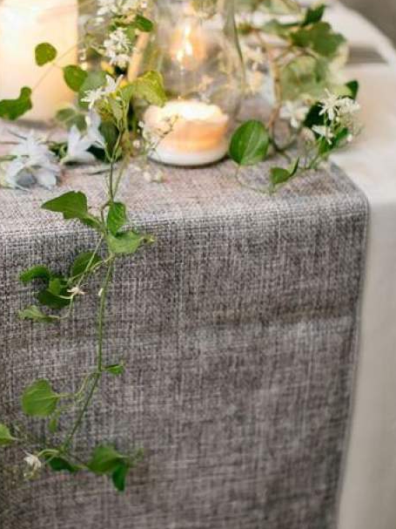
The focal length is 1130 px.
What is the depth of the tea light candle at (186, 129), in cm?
102.1
